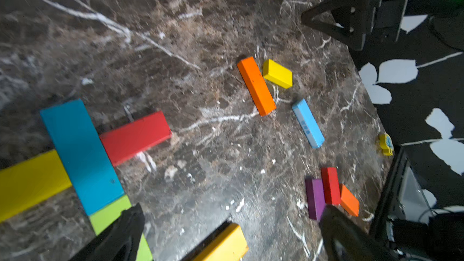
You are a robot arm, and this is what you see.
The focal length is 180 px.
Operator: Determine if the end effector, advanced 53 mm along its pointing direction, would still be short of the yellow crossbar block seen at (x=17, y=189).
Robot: No
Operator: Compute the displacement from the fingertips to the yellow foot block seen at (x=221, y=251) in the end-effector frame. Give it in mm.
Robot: Left: 8 mm, down: 129 mm and forward: 48 mm
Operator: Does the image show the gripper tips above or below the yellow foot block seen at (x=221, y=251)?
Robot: Above
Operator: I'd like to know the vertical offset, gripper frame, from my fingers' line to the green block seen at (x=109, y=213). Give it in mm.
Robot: Down: 55 mm
